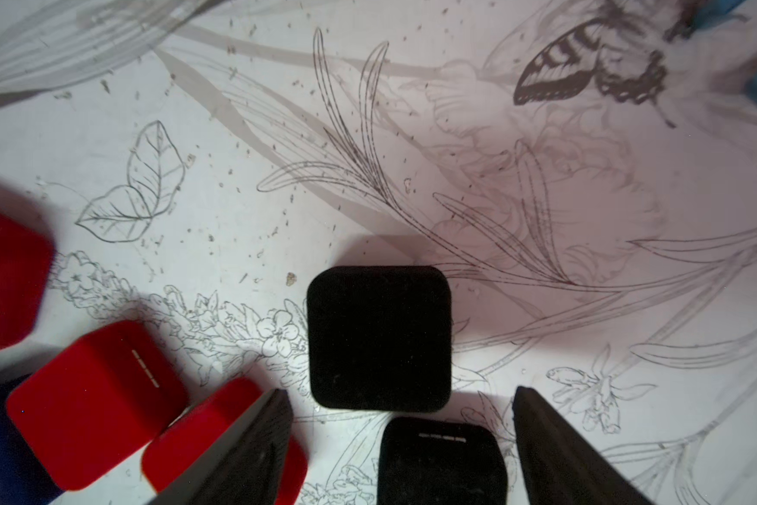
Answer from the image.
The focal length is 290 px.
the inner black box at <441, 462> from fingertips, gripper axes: 1.7 centimetres to the right; 4.3 centimetres down; 0.7 centimetres forward
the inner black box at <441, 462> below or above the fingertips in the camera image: below
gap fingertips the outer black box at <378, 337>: 2.8 centimetres
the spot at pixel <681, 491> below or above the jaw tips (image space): below
